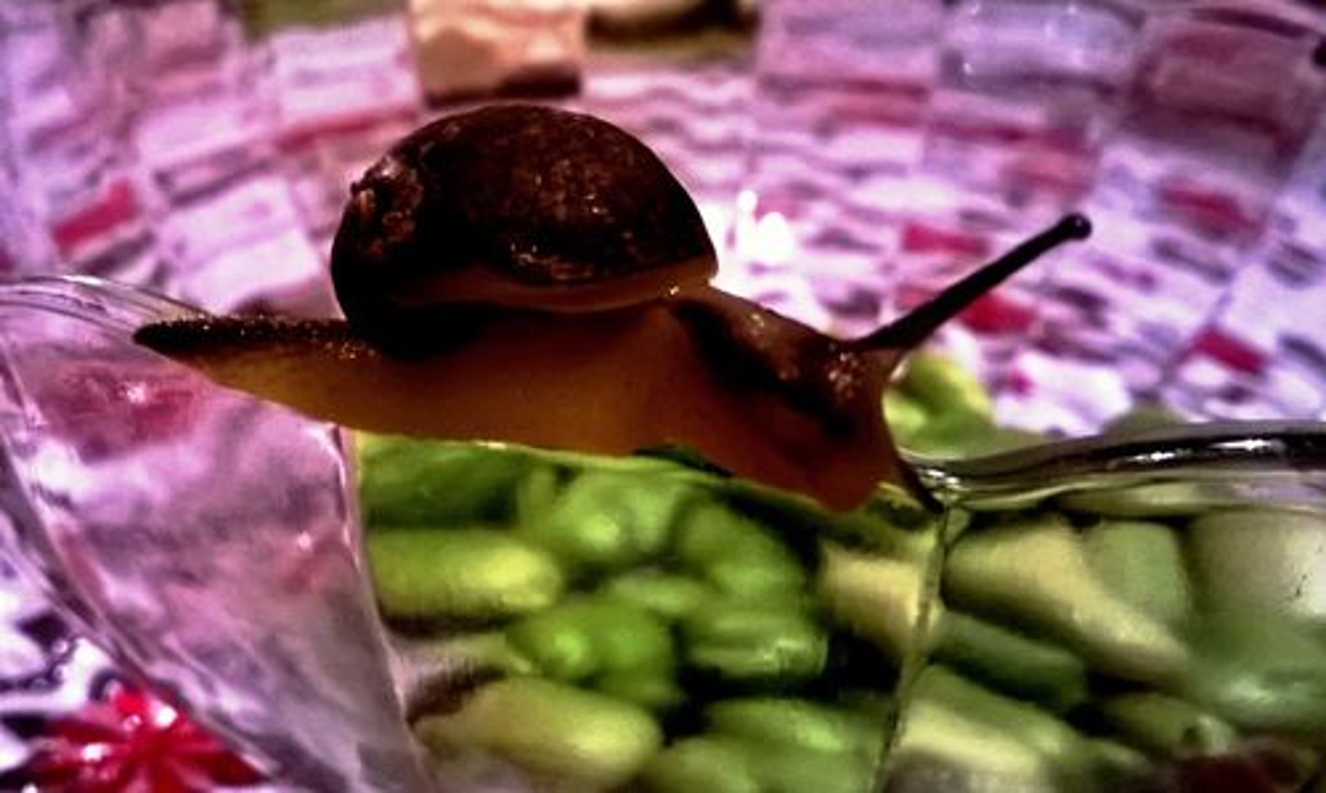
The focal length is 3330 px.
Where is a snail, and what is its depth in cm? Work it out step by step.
Location: (566, 319)
Opposite edges: (144, 327), (1083, 232)
Size in the image = sqrt((1083 - 144)**2 + (327 - 232)**2) = 944 px
Physical size ~ 6.8 cm
Depth = focal length * physical size / size in the image = 3330 * 6.8 / 944 = 24.0 cm
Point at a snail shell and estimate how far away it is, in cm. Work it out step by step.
Location: (510, 226)
Opposite edges: (332, 253), (690, 200)
Size in the image = sqrt((690 - 332)**2 + (253 - 200)**2) = 362 px
Physical size ~ 2.6 cm
Depth = focal length * physical size / size in the image = 3330 * 2.6 / 362 = 23.9 cm
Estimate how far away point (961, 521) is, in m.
0.233
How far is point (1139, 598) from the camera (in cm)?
23.0
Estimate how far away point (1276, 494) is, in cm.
23.0
